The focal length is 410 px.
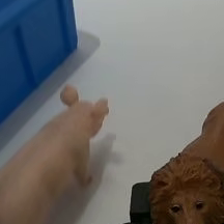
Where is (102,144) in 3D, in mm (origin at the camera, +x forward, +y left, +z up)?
(272, 6, -21)

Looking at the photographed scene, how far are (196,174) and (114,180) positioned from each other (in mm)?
100

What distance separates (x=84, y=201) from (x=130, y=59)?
0.431 feet

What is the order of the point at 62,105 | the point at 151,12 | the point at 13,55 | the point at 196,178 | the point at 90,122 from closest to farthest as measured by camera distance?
the point at 196,178 < the point at 90,122 < the point at 13,55 < the point at 62,105 < the point at 151,12

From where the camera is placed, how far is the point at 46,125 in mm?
231

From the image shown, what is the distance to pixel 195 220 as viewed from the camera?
150mm

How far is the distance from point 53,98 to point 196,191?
0.170m

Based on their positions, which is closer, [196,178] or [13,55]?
[196,178]

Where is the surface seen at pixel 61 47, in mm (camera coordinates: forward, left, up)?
(322, 38, 50)

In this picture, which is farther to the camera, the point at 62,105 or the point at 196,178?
the point at 62,105

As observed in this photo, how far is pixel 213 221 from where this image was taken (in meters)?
0.153

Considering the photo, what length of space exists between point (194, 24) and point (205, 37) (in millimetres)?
23

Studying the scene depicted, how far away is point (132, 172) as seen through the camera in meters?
0.254

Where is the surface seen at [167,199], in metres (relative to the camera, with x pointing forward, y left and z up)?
(0.157, -0.021, -0.034)

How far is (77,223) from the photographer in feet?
0.767

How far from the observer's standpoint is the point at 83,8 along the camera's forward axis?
388mm

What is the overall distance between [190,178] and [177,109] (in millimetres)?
135

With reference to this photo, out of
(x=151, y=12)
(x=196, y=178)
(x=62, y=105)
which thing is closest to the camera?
(x=196, y=178)

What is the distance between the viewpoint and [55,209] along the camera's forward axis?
241mm

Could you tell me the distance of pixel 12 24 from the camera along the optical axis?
256 millimetres

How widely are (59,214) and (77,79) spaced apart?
114 millimetres

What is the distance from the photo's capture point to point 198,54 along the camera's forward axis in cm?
33.0
